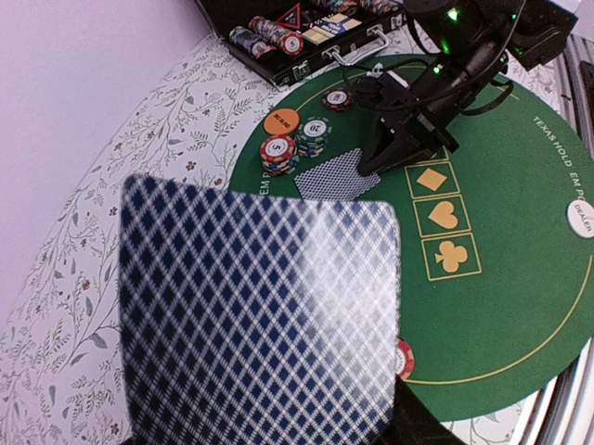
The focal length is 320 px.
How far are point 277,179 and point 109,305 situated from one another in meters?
0.269

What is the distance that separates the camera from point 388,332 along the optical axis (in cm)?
6.6

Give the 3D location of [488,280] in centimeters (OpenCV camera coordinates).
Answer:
(18.6, 5.9, 26.1)

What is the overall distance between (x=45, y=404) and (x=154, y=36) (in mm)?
663

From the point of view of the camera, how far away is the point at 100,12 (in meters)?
0.392

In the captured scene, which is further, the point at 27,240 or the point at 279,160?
the point at 27,240

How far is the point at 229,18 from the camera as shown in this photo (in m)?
0.502

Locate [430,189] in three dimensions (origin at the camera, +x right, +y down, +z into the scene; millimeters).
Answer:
(146, -31, 319)

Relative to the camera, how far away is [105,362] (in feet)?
1.027

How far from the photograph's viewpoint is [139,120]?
513mm

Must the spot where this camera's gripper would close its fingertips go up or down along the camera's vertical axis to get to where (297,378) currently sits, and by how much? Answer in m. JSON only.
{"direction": "up", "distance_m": 0.020}

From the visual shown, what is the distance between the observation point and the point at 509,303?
0.803 ft

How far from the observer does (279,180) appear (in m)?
0.369

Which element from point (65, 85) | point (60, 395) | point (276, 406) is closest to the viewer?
point (276, 406)

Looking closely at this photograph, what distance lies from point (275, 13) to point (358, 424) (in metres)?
0.651

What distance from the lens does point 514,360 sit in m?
0.220

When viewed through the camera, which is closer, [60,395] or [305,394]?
[305,394]

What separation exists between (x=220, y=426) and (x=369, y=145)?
0.314 meters

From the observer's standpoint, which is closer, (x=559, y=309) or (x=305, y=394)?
(x=305, y=394)

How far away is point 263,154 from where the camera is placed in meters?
0.355

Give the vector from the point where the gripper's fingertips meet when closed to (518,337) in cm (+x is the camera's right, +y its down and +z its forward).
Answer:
(20.7, 5.9, 13.4)

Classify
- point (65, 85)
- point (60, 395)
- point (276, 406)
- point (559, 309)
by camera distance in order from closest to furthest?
point (276, 406) → point (559, 309) → point (60, 395) → point (65, 85)

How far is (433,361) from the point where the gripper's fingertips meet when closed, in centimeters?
20.7

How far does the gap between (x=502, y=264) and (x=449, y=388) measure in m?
0.129

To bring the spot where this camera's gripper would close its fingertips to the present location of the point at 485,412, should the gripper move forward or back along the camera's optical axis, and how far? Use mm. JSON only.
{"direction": "forward", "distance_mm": 113}

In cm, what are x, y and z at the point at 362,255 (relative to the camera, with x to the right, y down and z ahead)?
(1.5, 0.8, 6.7)

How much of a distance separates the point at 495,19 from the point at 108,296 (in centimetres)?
51.8
